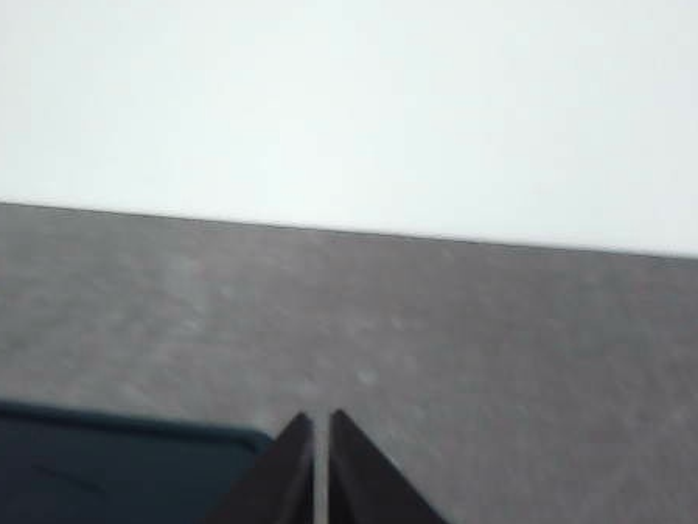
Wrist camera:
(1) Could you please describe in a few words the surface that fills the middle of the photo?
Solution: A mottled grey surface
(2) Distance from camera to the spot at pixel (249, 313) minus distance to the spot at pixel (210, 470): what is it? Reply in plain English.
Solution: The spot at pixel (249, 313) sits 17.4 centimetres further back.
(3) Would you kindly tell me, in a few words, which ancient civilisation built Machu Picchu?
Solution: The Inca civilisation
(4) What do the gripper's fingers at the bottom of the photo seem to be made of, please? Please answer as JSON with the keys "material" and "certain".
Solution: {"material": "possibly plastic or rubber", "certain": false}
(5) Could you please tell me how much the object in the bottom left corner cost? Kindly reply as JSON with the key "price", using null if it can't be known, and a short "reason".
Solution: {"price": null, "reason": "The photo doesn't show what the object cost, so I can't tell."}
